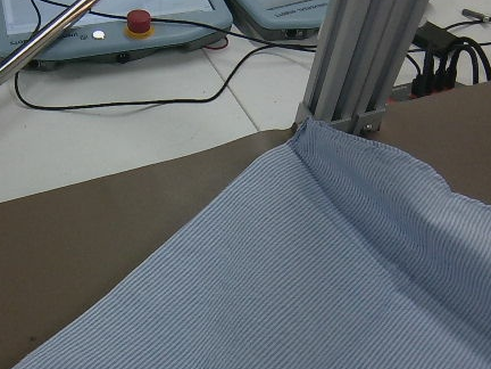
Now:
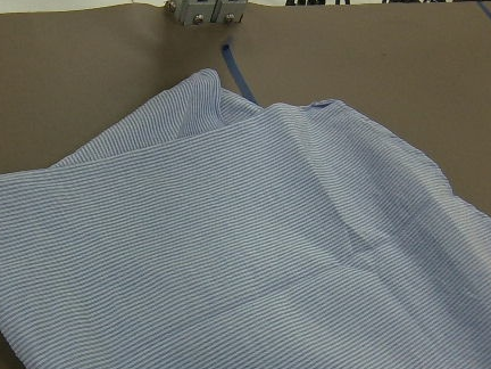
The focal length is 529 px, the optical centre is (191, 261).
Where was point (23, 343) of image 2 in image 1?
out of view
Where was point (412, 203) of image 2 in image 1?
out of view
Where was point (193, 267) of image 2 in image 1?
out of view
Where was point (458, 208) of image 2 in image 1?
out of view
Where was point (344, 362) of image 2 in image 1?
out of view
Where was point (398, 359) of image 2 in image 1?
out of view
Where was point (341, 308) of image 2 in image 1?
out of view
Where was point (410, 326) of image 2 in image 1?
out of view
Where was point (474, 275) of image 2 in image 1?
out of view
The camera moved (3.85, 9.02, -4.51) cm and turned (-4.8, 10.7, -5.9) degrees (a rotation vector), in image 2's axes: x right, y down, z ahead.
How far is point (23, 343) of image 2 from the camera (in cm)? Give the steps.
Same point in image 1: out of view, so can't triangulate
Depth by eye ≈ 29.7 cm
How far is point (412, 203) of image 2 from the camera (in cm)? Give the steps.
Same point in image 1: out of view, so can't triangulate
Depth by eye ≈ 44.0 cm
